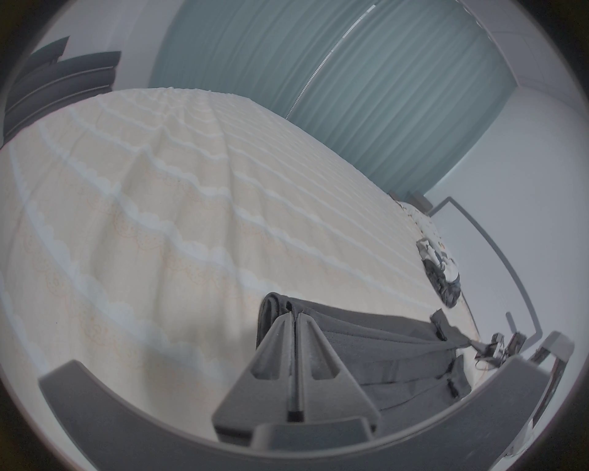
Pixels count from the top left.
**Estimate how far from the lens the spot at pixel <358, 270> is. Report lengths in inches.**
9.8 inches

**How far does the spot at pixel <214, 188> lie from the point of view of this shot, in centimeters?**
18.2 centimeters

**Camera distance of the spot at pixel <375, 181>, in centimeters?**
151.1 centimeters

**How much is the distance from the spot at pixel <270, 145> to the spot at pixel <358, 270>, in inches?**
15.1 inches

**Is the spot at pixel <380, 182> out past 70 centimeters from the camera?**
yep

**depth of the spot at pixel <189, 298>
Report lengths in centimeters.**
10.1 centimeters

